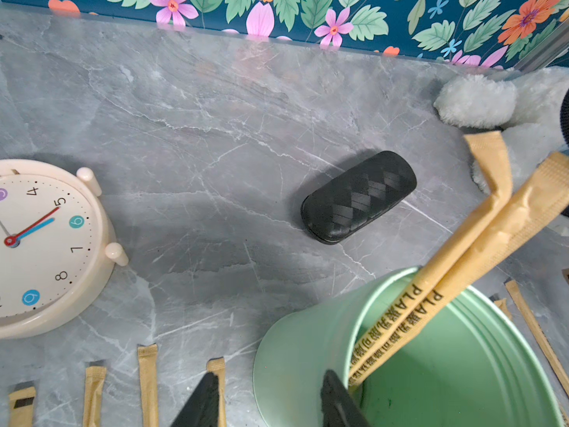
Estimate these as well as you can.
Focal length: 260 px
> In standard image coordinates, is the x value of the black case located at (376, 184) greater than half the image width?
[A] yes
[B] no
[A] yes
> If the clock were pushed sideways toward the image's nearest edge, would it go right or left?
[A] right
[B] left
[B] left
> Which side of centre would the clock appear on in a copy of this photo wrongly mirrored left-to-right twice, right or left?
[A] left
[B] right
[A] left
